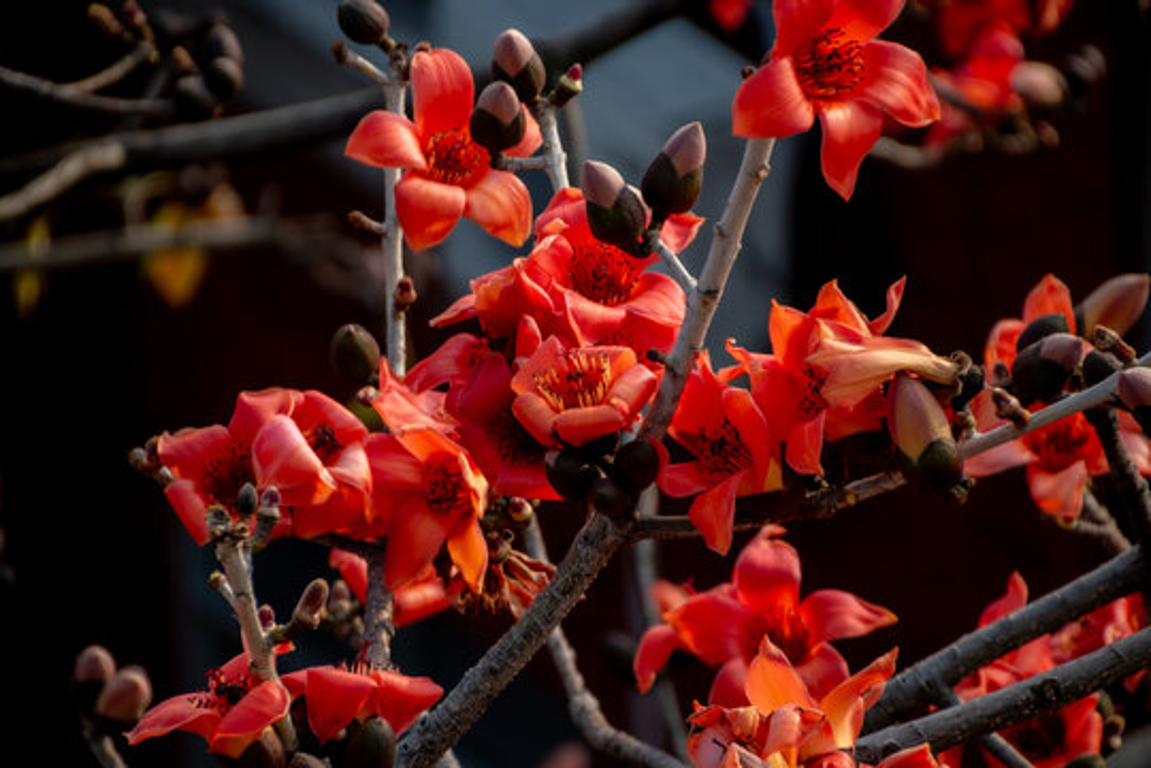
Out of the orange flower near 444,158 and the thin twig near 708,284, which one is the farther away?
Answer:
Probably the orange flower.
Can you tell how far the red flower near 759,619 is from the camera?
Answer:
That's 92.6 centimetres.
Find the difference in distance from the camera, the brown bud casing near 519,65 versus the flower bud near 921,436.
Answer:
It's 12.5 centimetres deeper.
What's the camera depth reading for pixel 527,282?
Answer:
That's 79.2 centimetres.
